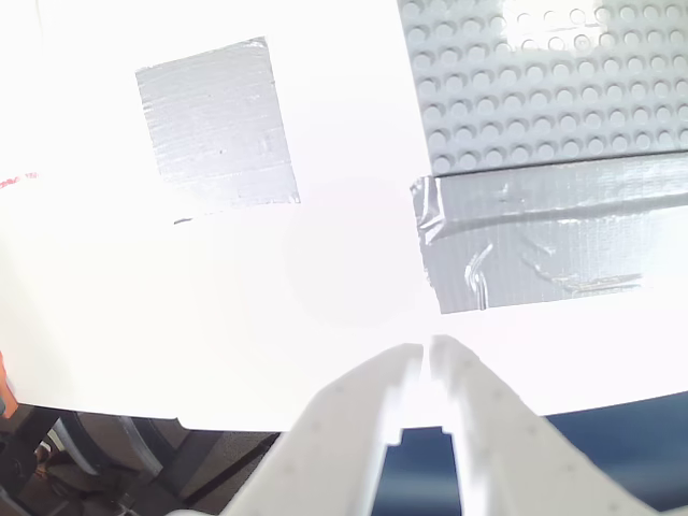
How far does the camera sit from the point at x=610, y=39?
15.9 cm
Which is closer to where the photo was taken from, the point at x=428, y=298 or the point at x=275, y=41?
The point at x=275, y=41
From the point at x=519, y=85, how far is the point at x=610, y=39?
4.2 cm
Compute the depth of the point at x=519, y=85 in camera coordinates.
17.1 cm
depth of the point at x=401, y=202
19.2 cm
